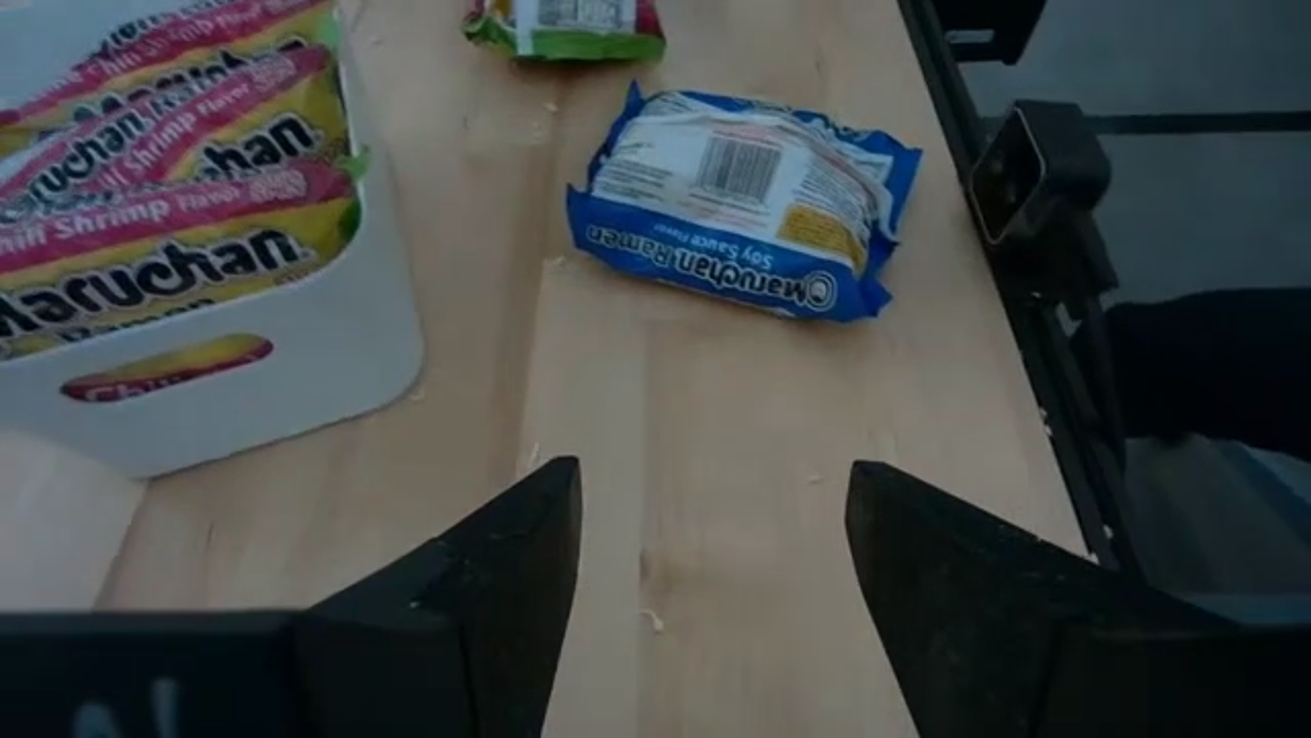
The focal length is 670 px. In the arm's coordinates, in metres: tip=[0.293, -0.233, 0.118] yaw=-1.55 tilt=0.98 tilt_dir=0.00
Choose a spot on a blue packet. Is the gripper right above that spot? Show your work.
Blue packet: pixel (740, 206)
Where the gripper would land: (685, 670)
Error right in the picture ≈ 0.022 m
Error up in the picture ≈ 0.163 m
Picture right, in the arm's axes = (cos(yaw), sin(yaw)) = (cos(-1.55), sin(-1.55)) = (0.021, -1.000)
Picture up, in the arm's axes = (-sin(yaw), cos(yaw)) = (1.000, 0.021)
Move = error right × picture right + error up × picture up = 0.022 × (0.021, -1.000) + 0.163 × (1.000, 0.021) = (0.163, -0.019) m
Goal = tip + move = (0.293, -0.233) + (0.163, -0.019) = (0.456, -0.252) m
Length of the move = √(0.163² + (-0.019)²) = 0.164 m
Lined up (within 0.02 m)? 0.164 ≥ 0.02, so no
